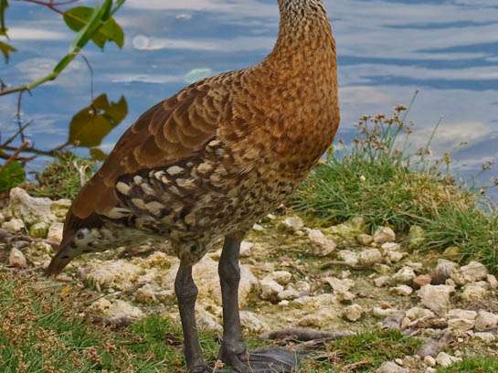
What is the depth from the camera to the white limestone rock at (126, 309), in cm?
977.3
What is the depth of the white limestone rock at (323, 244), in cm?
1121.9
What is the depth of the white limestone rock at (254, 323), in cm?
975.0
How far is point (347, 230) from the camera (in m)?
11.562
